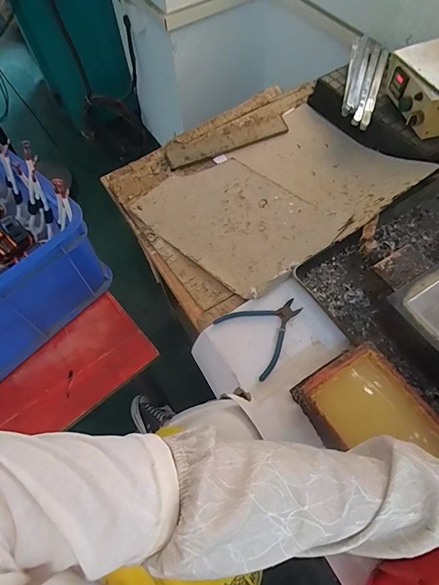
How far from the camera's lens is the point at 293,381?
22.64 inches

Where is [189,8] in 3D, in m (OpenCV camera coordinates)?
(-0.092, -0.875, 1.129)

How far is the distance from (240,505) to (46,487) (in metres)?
0.127

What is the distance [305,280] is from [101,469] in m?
0.505

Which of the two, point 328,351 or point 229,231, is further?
point 229,231

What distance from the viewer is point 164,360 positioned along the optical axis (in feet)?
4.819

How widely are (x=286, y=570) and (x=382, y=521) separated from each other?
40.70 inches

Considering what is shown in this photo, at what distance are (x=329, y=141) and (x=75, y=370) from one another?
0.766 m

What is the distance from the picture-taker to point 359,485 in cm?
29.7

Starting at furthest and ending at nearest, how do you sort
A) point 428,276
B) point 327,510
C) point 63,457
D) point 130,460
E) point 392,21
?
point 392,21
point 428,276
point 327,510
point 130,460
point 63,457

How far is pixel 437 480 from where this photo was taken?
11.86 inches

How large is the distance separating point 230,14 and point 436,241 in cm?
104.5

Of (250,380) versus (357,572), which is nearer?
(357,572)

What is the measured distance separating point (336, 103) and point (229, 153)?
0.910 ft

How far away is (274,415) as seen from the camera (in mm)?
557

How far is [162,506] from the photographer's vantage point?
242 mm

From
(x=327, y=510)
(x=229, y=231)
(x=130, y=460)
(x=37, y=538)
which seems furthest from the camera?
(x=229, y=231)

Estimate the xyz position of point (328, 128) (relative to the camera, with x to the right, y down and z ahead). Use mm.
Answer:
(269, -404, 906)

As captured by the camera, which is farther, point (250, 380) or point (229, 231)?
point (229, 231)

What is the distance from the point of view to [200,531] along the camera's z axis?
0.234 metres

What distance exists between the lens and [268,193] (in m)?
0.812

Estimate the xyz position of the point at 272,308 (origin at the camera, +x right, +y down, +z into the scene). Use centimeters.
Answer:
(9.3, 2.8, 63.8)

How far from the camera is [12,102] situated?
68.92 inches
